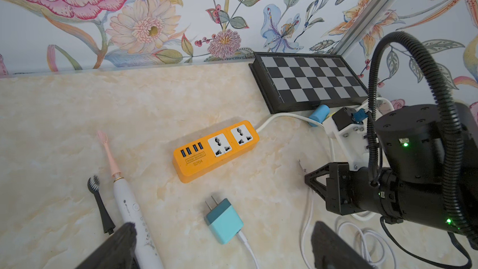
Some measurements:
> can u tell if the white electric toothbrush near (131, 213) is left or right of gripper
left
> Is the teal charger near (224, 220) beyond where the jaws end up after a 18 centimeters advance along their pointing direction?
No
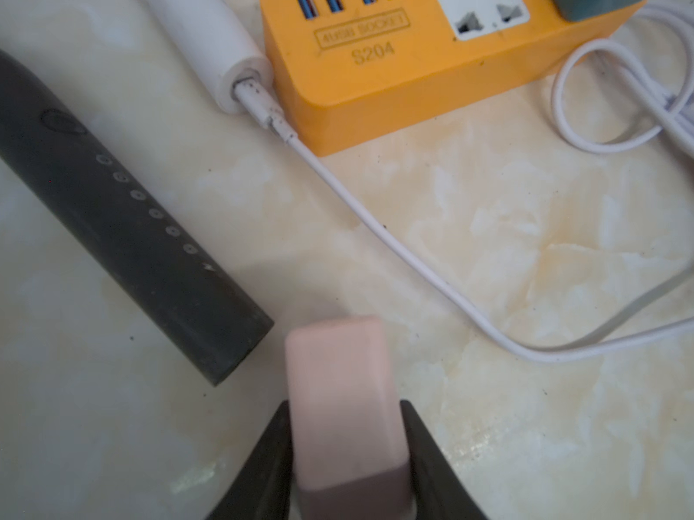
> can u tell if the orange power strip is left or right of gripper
right
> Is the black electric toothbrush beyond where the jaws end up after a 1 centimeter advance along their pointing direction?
Yes
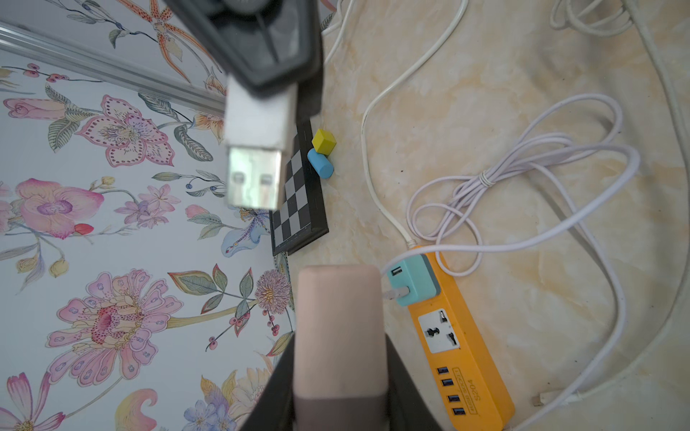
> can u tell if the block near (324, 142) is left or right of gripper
left
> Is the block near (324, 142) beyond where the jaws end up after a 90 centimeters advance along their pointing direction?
No
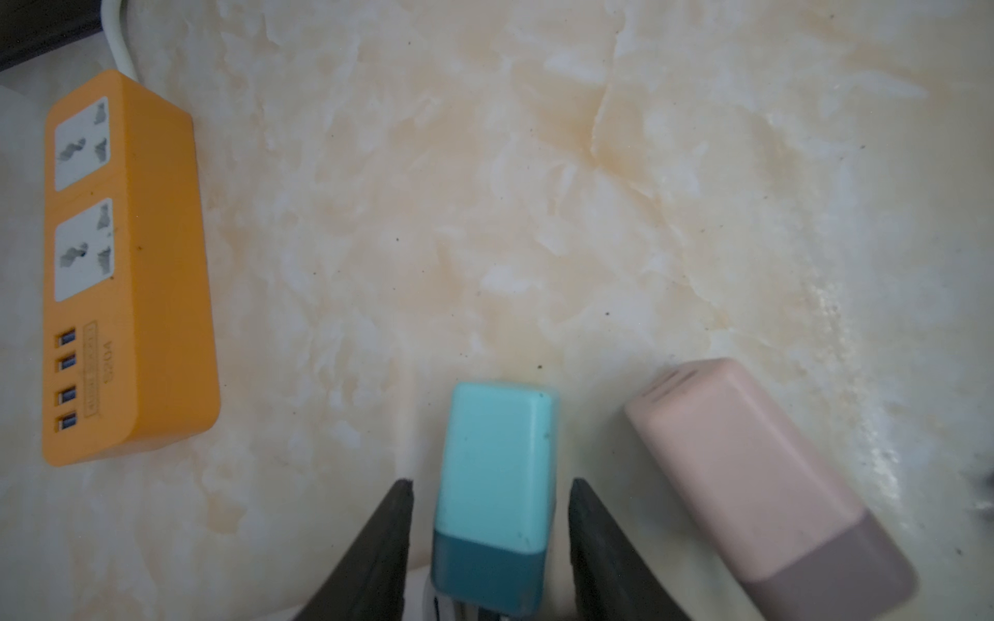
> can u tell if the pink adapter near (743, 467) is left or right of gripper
right
